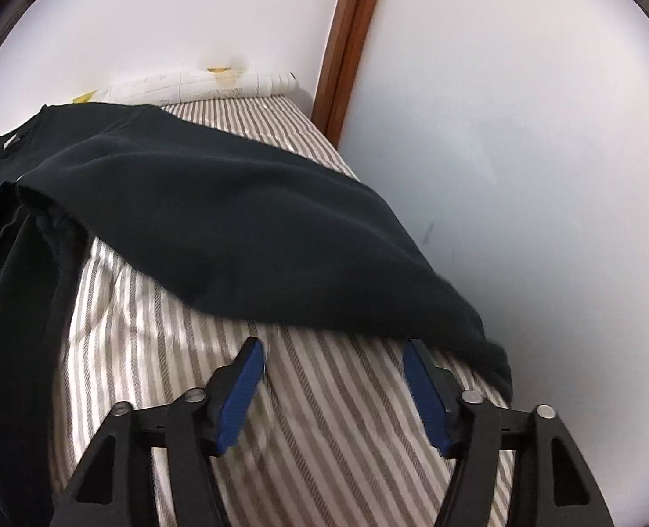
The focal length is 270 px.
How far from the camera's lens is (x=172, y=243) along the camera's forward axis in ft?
0.436

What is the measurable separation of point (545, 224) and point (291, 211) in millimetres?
222

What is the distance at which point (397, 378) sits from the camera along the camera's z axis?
125mm

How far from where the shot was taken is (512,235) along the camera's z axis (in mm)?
222

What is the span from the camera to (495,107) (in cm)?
20.1

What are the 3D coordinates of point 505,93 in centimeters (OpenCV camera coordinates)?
(17.5, -17.0, 18.4)

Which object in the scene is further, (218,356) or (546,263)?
(546,263)

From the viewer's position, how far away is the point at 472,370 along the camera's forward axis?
134 mm

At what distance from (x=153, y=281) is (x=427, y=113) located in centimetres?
33.7

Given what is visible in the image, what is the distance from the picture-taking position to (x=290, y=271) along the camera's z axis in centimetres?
13.9

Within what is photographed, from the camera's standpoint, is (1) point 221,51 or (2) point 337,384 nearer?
(2) point 337,384

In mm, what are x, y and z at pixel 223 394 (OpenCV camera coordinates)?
(-32, 40, 74)

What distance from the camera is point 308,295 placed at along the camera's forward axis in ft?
0.442

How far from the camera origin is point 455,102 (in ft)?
0.800

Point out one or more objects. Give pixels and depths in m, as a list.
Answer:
- sheet (328, 435): 0.100 m
- white wall (504, 194): 0.221 m

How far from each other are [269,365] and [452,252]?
0.264 metres

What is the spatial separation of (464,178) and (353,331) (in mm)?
229
